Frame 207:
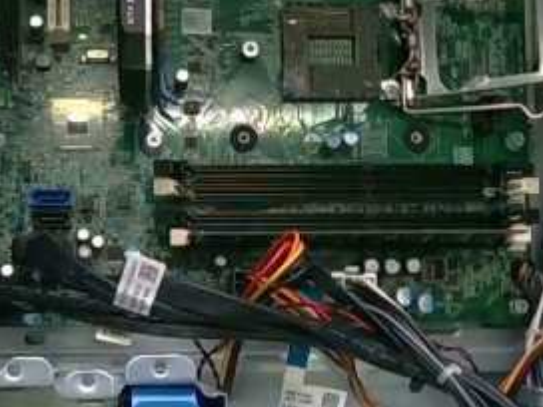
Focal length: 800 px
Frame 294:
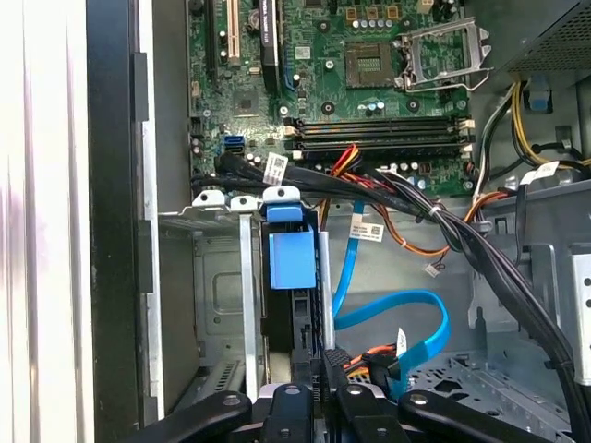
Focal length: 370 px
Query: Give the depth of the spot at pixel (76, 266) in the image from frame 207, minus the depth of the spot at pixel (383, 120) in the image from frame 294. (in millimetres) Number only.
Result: -44
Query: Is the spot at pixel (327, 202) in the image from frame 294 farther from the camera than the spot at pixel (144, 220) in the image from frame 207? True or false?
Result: False
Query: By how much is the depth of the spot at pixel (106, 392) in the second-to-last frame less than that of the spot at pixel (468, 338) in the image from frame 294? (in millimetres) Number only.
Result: 137
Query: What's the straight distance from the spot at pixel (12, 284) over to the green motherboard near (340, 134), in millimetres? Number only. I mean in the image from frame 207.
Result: 155
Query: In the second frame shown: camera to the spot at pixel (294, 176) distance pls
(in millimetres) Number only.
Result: 243
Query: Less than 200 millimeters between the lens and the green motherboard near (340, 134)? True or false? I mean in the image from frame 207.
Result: False
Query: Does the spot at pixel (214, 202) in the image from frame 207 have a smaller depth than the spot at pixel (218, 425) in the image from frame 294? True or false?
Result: False
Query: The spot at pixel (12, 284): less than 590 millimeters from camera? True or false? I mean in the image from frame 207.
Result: True
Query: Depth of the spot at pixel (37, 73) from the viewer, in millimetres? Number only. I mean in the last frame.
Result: 332
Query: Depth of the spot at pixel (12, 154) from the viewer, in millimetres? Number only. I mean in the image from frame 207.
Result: 331
